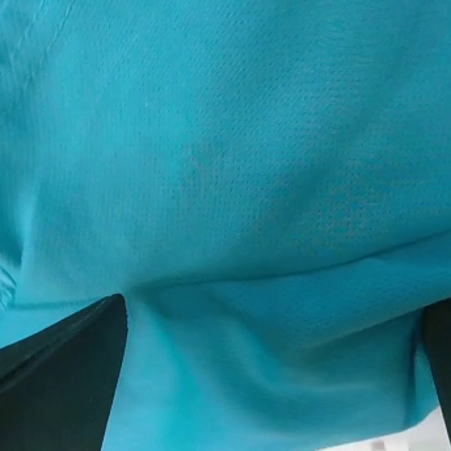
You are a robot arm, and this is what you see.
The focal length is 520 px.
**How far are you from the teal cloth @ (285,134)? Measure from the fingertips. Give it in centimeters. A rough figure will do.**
Looks like 5 centimeters.

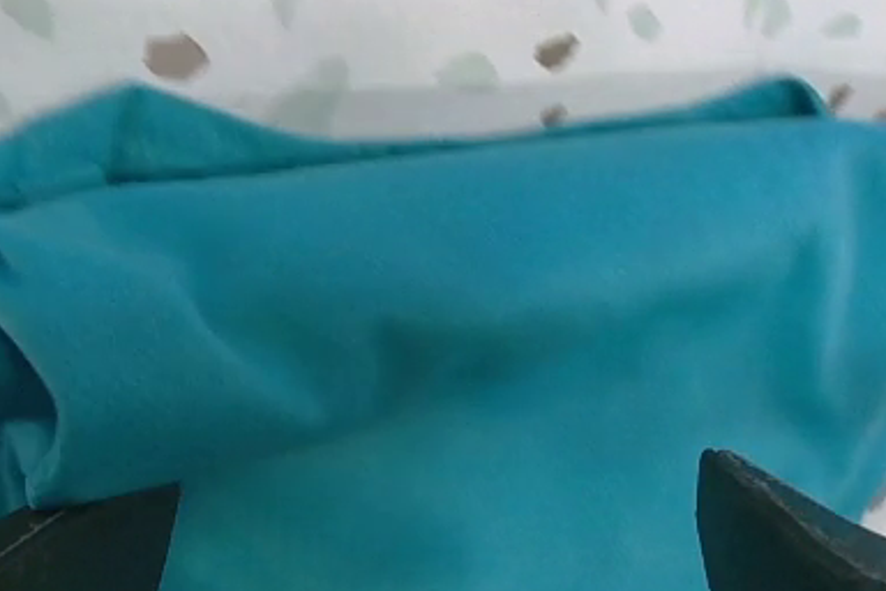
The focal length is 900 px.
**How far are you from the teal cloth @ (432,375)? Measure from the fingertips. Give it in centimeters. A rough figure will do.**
Looks like 2 centimeters.

